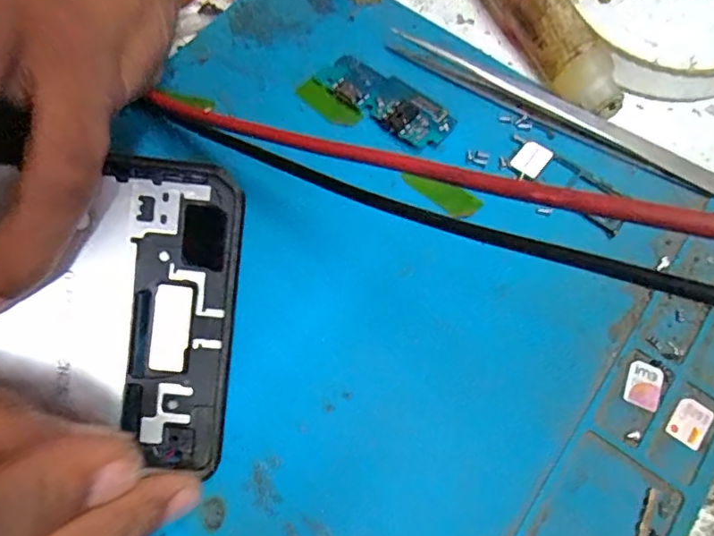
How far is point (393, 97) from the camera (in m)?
0.169
